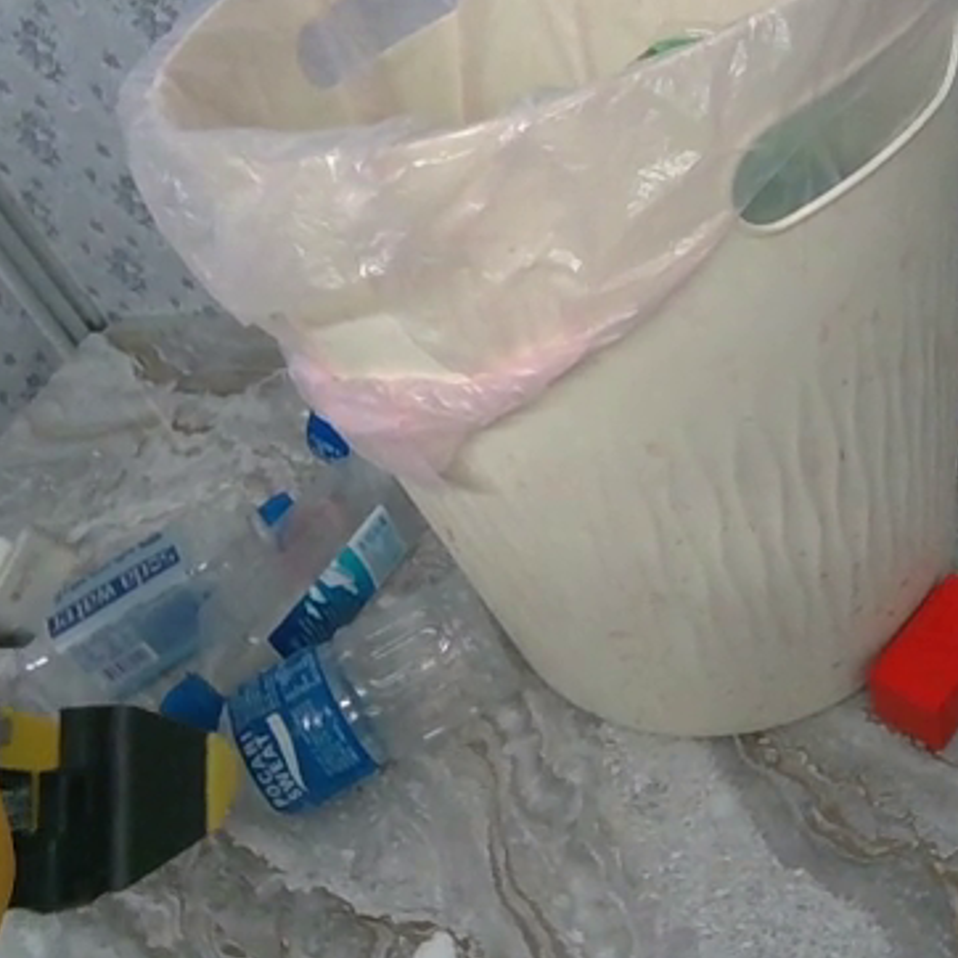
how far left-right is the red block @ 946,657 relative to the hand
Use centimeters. 16.9 centimeters right
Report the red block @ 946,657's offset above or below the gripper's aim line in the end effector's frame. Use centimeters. 17.9 centimeters down
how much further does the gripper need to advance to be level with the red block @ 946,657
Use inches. 9.7 inches
